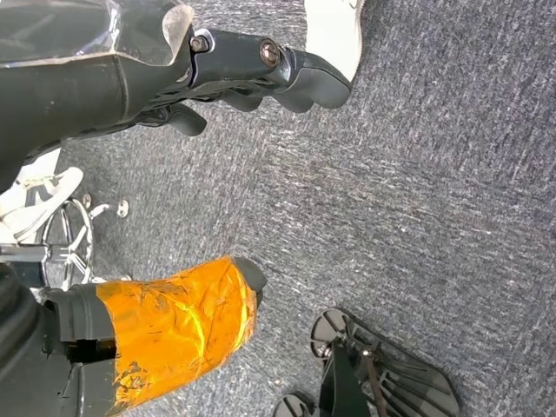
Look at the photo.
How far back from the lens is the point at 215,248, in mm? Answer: 716 mm
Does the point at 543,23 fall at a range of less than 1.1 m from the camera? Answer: yes
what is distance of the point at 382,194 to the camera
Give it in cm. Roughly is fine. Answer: 55 cm
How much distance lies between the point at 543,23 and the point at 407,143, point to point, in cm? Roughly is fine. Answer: 20 cm
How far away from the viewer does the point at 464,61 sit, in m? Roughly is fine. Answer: 0.51 m
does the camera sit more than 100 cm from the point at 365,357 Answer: no
